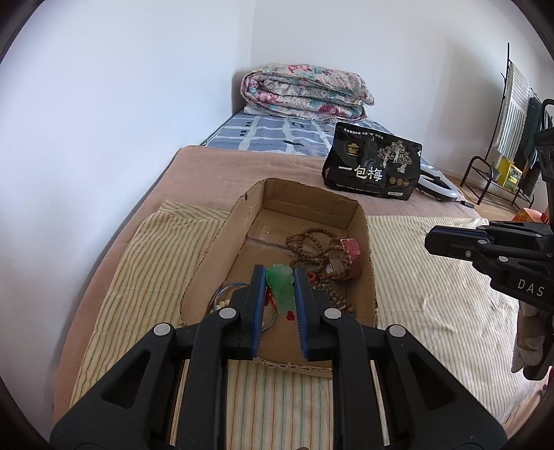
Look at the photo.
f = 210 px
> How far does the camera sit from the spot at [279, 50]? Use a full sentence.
The distance from the camera to the spot at [279, 50] is 1180 millimeters.
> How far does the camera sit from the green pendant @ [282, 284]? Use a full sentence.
The distance from the camera to the green pendant @ [282, 284] is 116 millimeters.
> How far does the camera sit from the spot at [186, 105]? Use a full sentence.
The distance from the camera to the spot at [186, 105] is 510 millimeters.
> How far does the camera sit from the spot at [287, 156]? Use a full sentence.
The distance from the camera to the spot at [287, 156] is 573 millimeters.
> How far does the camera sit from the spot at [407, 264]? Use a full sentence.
The distance from the camera to the spot at [407, 264] is 303 millimeters.
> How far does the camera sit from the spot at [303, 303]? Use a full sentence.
The distance from the camera to the spot at [303, 303] is 86 millimeters.
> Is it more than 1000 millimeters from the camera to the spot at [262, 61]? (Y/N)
Y.
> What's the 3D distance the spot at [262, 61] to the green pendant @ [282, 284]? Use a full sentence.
From the spot at [262, 61] to the green pendant @ [282, 284] it is 1628 millimeters.
